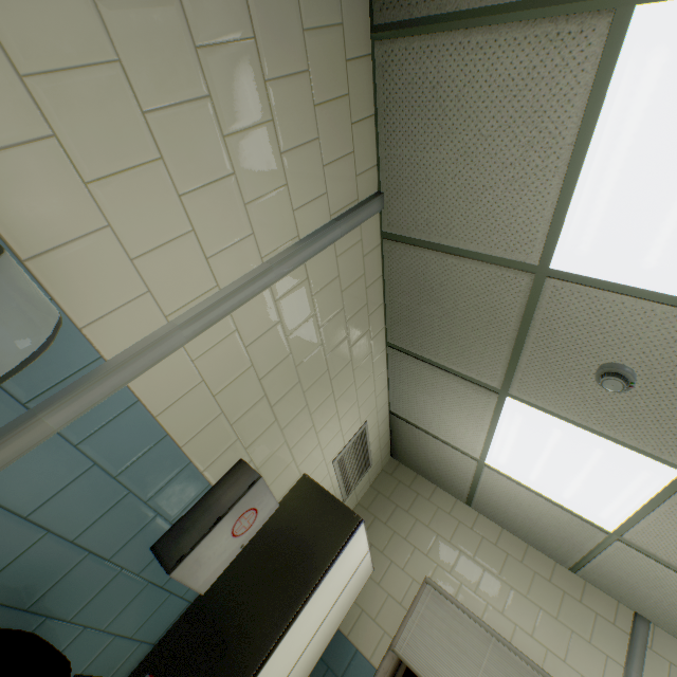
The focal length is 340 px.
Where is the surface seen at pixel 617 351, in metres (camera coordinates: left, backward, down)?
(-1.42, -1.73, 0.07)

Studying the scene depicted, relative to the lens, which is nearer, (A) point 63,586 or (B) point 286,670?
(A) point 63,586

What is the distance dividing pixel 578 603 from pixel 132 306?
13.9ft

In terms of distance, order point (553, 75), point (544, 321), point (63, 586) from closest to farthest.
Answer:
point (553, 75) < point (63, 586) < point (544, 321)

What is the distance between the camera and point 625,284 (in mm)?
1528

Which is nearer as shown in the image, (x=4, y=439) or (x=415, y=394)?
(x=4, y=439)

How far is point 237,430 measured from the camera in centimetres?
188

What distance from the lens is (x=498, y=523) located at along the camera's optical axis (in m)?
3.51

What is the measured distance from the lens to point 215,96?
1.17m

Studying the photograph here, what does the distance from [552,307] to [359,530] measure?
1840 mm

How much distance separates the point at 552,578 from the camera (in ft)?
10.5

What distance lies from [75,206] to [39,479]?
3.07 ft

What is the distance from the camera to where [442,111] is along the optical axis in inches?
62.6

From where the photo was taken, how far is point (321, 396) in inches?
95.9

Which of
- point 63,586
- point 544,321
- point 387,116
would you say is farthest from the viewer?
point 544,321

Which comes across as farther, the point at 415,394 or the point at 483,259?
the point at 415,394

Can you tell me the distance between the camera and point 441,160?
1.72 meters

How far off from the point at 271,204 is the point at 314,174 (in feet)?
1.00

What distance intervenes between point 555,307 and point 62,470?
232 centimetres

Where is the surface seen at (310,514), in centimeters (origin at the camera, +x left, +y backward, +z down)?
(20, -236, 123)

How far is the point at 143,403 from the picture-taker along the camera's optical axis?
138 centimetres

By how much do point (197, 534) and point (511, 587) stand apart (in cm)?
307

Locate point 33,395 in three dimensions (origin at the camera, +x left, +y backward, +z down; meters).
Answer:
(0.97, -1.07, 0.18)
